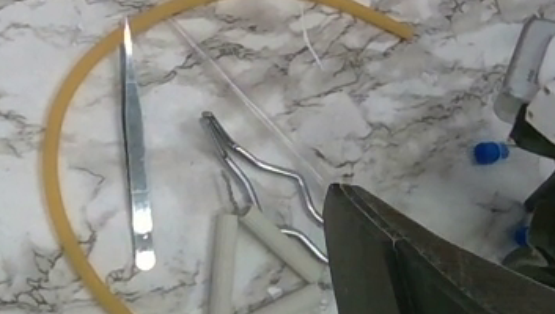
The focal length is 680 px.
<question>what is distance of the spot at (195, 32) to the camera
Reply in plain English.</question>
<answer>The distance between the lens and the spot at (195, 32) is 35.4 cm.</answer>
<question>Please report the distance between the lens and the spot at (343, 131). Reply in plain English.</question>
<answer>The spot at (343, 131) appears at a camera distance of 38.9 cm.</answer>
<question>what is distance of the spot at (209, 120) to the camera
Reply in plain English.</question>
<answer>The spot at (209, 120) is at a depth of 34.2 cm.</answer>
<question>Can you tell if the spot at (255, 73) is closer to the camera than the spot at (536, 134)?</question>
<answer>No</answer>
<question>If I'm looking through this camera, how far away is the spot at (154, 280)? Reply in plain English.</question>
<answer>Judging by eye, the spot at (154, 280) is 33.1 cm from the camera.</answer>
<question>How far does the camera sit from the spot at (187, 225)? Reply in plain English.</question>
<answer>The photo places the spot at (187, 225) at a depth of 34.1 cm.</answer>
